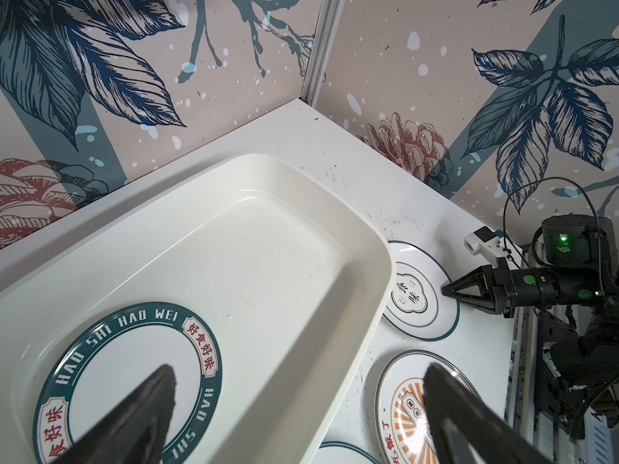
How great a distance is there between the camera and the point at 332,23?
660 millimetres

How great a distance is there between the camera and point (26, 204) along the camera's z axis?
1.161ft

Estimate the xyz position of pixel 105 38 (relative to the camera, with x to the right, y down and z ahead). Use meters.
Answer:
(-0.272, -0.241, 0.330)

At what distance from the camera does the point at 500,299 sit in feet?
1.400

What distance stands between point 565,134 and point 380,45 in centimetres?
42.6

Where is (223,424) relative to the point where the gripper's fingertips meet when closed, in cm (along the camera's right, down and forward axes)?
(-9.8, 16.4, 21.5)

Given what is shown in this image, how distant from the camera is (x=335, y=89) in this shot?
765 millimetres

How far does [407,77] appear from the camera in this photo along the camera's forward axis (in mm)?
637

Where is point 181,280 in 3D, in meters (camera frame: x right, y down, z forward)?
(-0.192, 0.067, 0.384)

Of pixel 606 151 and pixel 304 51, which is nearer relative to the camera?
pixel 606 151

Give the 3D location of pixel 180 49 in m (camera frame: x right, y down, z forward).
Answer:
(-0.216, -0.286, 0.422)

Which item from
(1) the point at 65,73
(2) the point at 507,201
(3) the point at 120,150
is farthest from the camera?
(2) the point at 507,201

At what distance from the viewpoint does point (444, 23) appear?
0.542 m

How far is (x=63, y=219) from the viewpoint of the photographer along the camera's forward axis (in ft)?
1.286

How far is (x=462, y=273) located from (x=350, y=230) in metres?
0.275

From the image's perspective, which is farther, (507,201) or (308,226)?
(507,201)

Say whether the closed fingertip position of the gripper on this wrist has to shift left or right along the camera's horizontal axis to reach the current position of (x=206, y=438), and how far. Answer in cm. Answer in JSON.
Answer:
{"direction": "left", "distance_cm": 11.4}

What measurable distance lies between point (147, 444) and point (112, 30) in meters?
0.456

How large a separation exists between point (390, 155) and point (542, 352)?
53.8cm

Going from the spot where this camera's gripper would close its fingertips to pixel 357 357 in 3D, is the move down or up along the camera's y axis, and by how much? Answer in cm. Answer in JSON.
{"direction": "down", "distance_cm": 8.6}

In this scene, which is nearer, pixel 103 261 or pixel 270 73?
pixel 103 261

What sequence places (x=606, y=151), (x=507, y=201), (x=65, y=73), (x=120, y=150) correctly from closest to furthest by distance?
(x=65, y=73) < (x=120, y=150) < (x=606, y=151) < (x=507, y=201)

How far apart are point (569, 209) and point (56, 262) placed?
92.3cm

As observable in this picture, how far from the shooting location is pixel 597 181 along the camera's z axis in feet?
1.821

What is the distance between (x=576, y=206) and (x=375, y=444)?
639mm

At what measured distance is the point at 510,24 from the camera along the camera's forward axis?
0.491m

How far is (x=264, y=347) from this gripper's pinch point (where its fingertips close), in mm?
298
